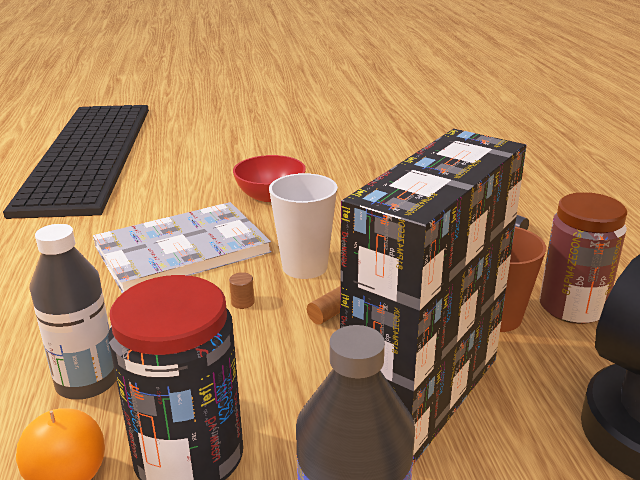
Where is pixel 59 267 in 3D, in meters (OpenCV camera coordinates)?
(-0.217, 0.023, 0.585)

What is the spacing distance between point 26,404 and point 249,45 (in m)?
1.31

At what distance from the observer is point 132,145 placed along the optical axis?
117.4 centimetres

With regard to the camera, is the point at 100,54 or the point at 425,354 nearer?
the point at 425,354

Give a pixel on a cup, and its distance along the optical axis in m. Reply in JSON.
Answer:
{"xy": [303, 222], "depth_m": 0.768}

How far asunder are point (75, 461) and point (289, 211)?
0.34 meters

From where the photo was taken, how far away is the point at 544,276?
0.74 metres

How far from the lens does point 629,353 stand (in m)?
0.53

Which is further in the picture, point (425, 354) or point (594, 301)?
point (594, 301)

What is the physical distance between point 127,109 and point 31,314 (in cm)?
62.9

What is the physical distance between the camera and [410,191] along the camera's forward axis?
0.50 m

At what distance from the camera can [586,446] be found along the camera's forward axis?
58.4 centimetres

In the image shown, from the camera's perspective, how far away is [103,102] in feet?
4.55

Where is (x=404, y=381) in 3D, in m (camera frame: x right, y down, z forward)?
(0.063, 0.105, 0.521)

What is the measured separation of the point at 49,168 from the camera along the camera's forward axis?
1.06 metres

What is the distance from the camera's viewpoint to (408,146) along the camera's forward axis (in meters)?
1.17

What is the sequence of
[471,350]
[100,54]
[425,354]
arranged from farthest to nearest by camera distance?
[100,54]
[471,350]
[425,354]

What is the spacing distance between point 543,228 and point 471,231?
16.97 inches
